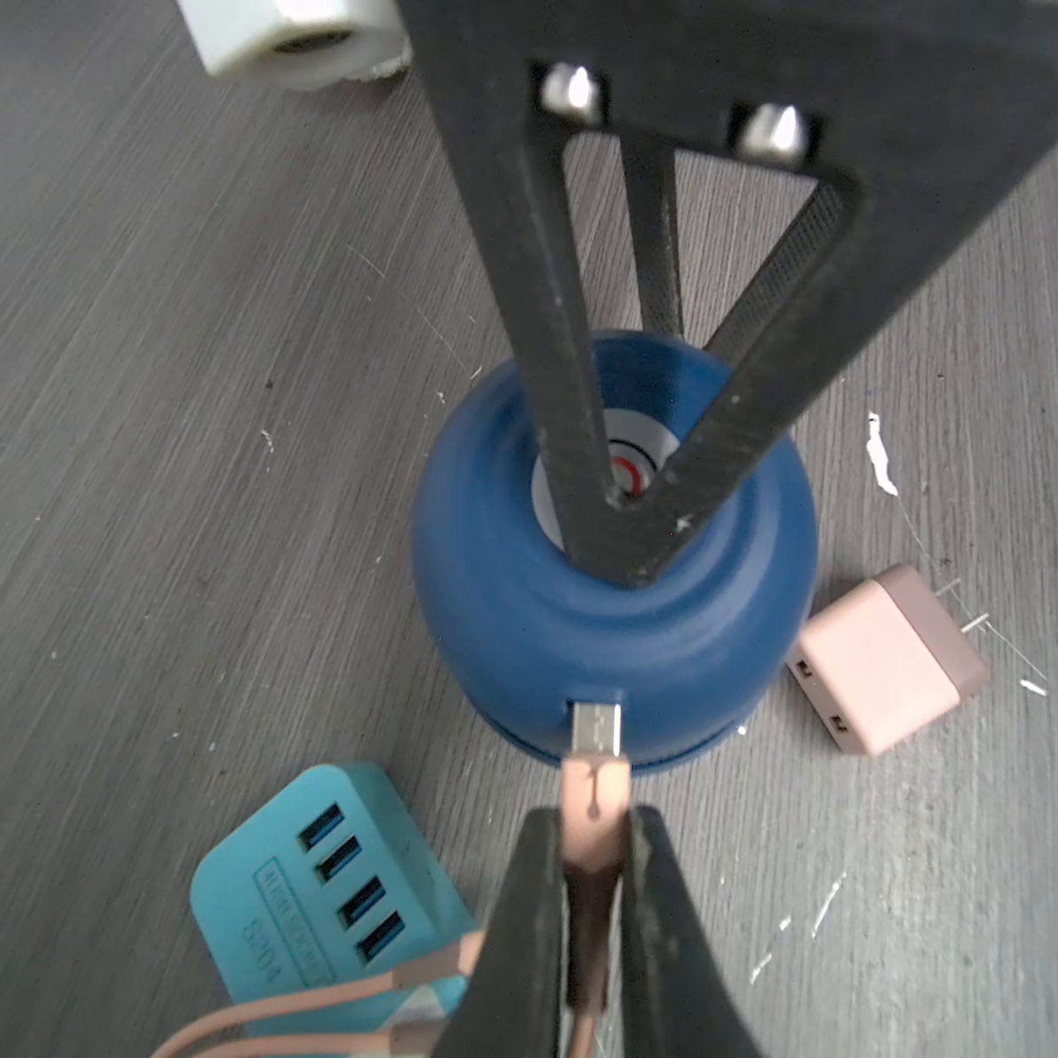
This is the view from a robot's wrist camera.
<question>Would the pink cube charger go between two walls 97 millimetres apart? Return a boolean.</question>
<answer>true</answer>
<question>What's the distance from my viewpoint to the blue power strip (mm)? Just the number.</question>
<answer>155</answer>
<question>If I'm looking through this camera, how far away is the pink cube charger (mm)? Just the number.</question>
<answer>179</answer>
